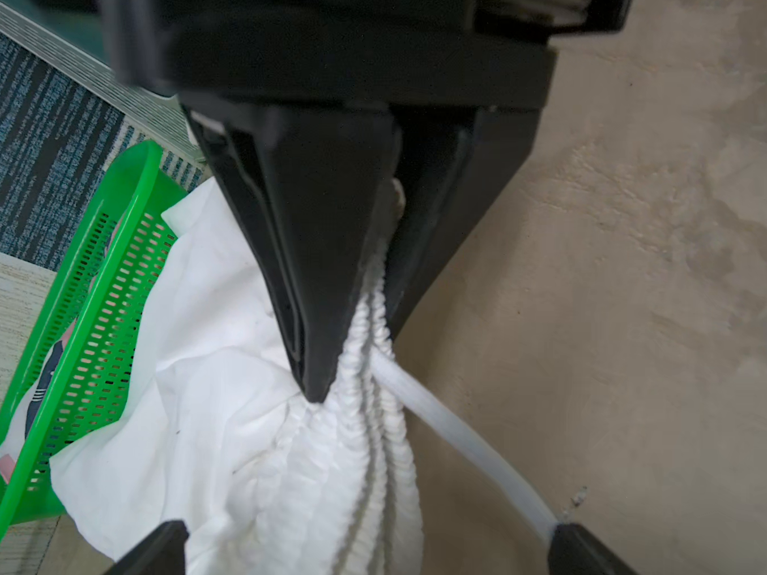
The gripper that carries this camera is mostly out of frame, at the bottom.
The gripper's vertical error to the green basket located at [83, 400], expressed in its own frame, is 11.3 cm down.
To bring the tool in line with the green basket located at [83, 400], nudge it left.
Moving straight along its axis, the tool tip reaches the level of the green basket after 20.4 cm.
